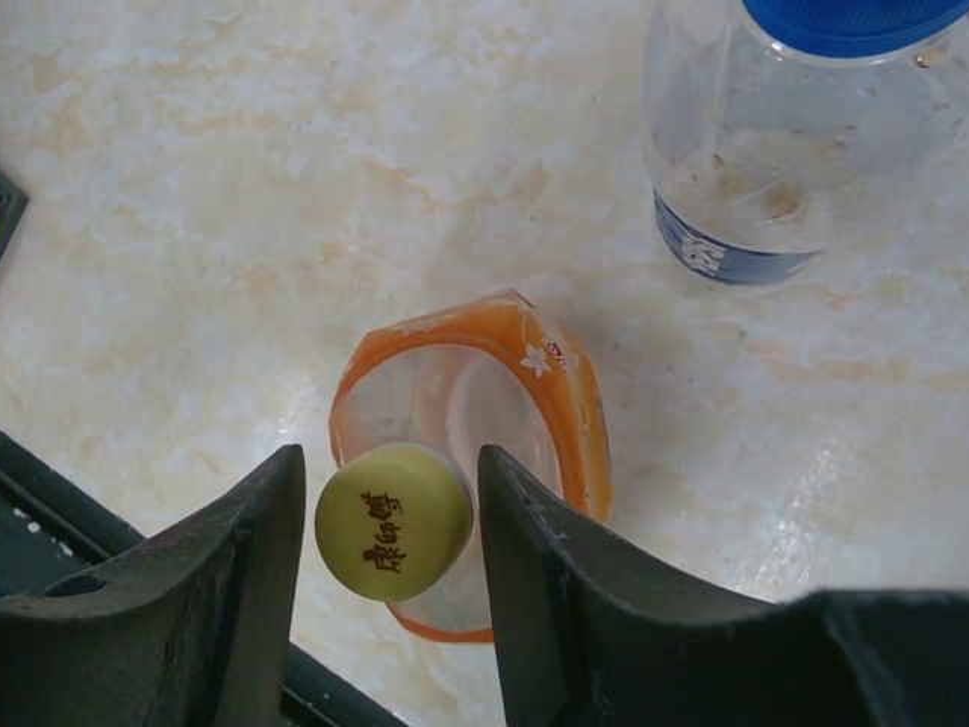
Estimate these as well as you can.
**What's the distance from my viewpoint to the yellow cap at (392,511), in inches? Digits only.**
5.1

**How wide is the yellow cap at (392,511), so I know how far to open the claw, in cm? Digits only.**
3.2

